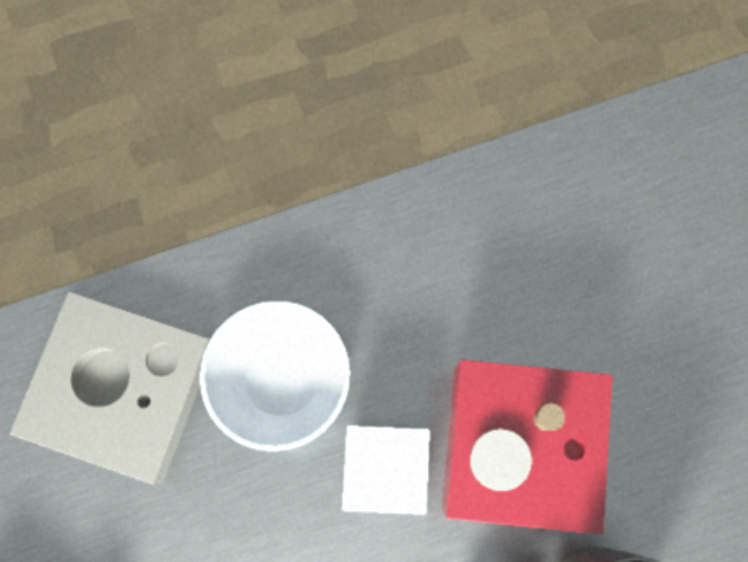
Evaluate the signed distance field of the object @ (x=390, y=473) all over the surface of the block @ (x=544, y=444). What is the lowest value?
approximately 0.5 in
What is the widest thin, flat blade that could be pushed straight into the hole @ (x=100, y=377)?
approximately 1.7 in
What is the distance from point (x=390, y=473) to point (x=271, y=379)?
approximately 4.9 in
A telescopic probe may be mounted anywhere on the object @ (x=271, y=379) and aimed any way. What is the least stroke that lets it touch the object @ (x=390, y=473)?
approximately 0.5 in
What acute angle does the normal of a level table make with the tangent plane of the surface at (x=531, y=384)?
approximately 90 deg
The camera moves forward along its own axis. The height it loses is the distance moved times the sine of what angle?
approximately 77 deg
